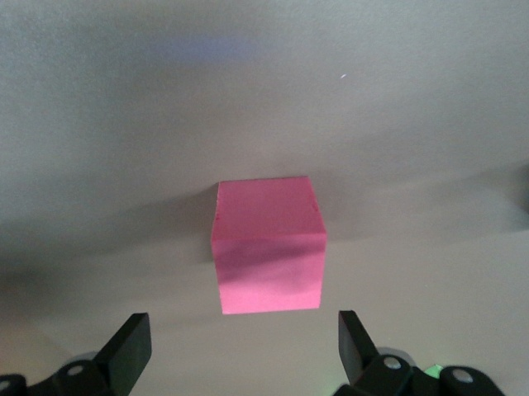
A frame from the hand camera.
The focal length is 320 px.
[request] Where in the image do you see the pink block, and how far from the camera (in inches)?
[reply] <269, 255>, 6.6 inches
